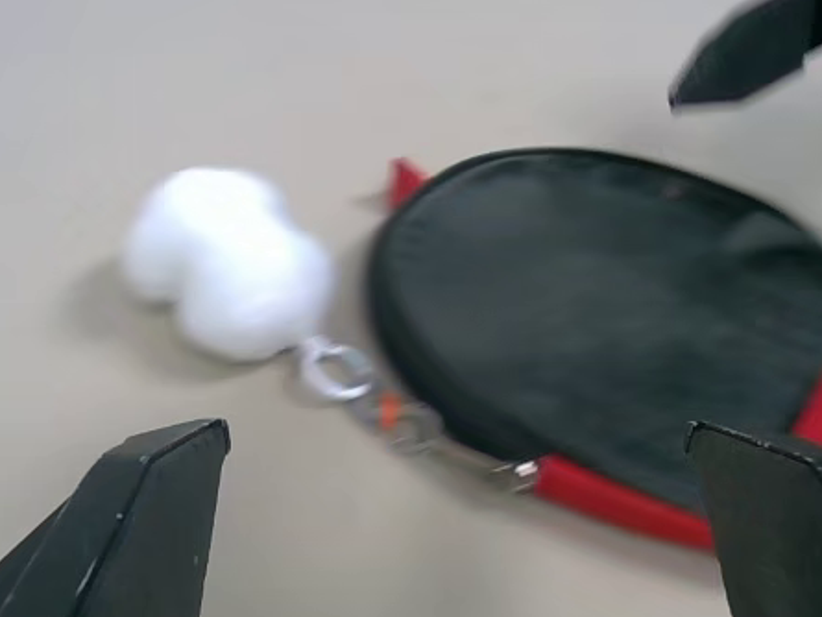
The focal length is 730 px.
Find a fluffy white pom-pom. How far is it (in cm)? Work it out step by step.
Position in the image: (213, 248)
Endpoints: (152, 196), (312, 333)
Size in pixels = sqrt((312 - 152)^2 + (333 - 196)^2) = 211 px
True size ≈ 6.2 cm
Distance = focal length * true size / size in pixels = 730 * 6.2 / 211 = 21.5 cm
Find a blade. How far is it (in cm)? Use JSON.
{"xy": [760, 47], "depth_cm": 23.2}
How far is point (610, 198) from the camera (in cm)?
30.0
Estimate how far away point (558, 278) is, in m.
0.261
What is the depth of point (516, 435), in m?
0.205
